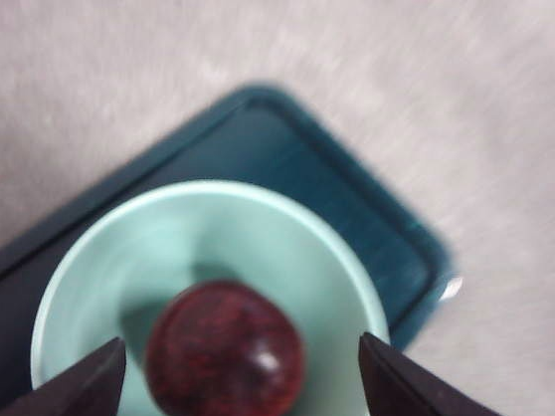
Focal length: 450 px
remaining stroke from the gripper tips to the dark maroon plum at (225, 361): 2.3 centimeters
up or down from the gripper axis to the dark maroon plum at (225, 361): down
